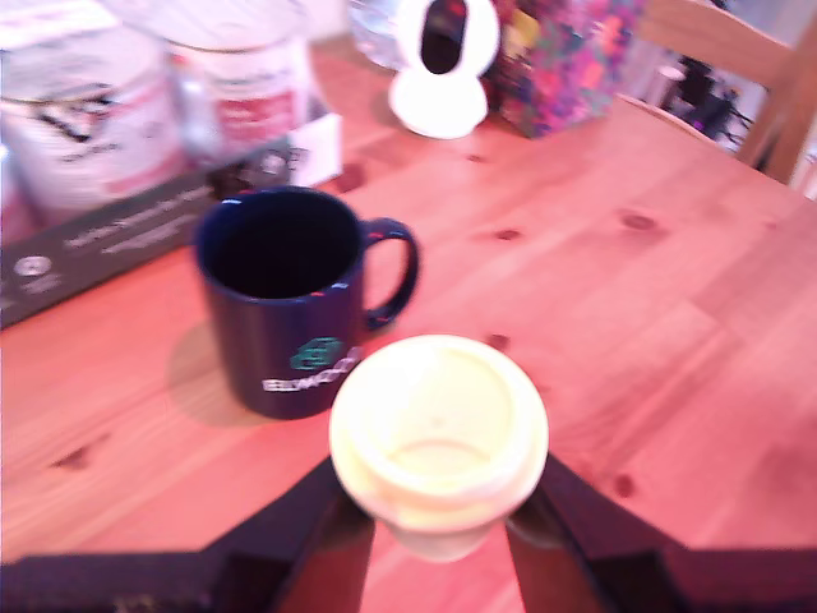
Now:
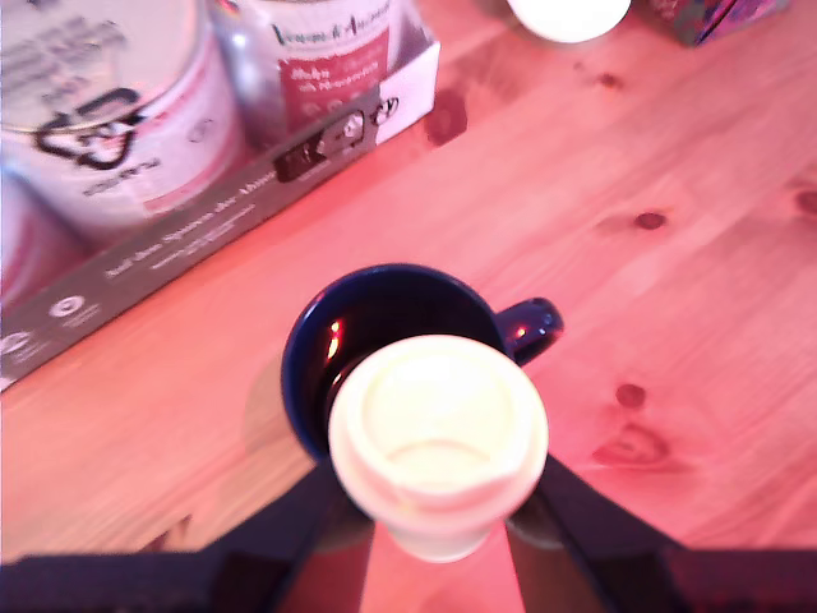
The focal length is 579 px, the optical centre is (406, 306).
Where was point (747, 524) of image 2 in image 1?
[603, 428]
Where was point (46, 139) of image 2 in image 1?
[37, 109]
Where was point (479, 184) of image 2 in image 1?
[374, 215]
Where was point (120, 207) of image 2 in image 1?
[83, 186]
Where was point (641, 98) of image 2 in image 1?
[497, 167]
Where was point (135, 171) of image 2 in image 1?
[101, 150]
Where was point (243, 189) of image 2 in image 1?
[183, 195]
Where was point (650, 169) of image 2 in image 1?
[506, 205]
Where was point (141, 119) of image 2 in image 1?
[111, 103]
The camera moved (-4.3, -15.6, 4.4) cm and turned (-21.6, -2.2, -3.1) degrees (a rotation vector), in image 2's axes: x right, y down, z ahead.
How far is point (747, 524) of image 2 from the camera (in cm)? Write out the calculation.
Same point in image 1: (603, 428)
Lens distortion: small
With the camera's turn undone = (603, 428) rotated by (21.6, 2.2, 3.1) degrees = (625, 218)
Parallax in y = 218 - 524 = -306 px
Pixels from centre = 218 - 306 = -88 px
Depth = (focal length × move down - pixels from centre × move ahead) / parallax = (579 × (-15.6) - (-88) × 4.4) / (-306) = (-9032.4 - (-387.2)) / (-306) = -8645.2 / (-306) = 28.3 cm
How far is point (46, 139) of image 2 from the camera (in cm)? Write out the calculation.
Same point in image 1: (37, 109)
Lens distortion: small
With the camera's turn undone = (37, 109) rotated by (21.6, 2.2, 3.1) degrees = (2, -202)
Parallax in y = -202 - 139 = -341 px
Pixels from centre = -202 - 306 = -508 px
Depth = (focal length × move down - pixels from centre × move ahead) / parallax = (579 × (-15.6) - (-508) × 4.4) / (-341) = (-9032.4 - (-2235.2)) / (-341) = -6797.2 / (-341) = 19.9 cm
